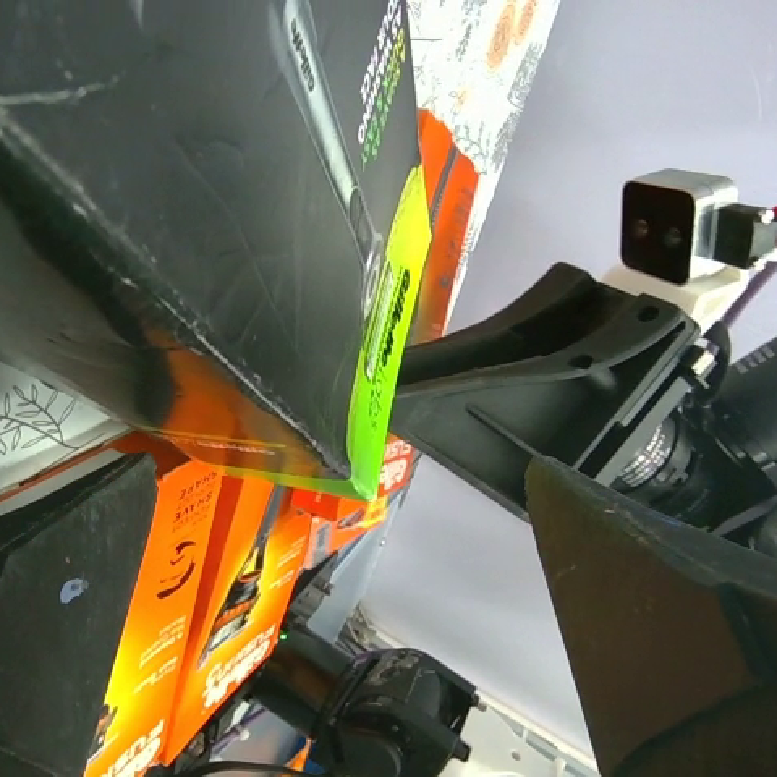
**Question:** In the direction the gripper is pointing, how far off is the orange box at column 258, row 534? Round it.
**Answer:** The approach depth from the fingertips to the orange box at column 258, row 534 is about 5cm.

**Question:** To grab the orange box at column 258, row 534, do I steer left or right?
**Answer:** The orange box at column 258, row 534 is positioned to the gripper's left.

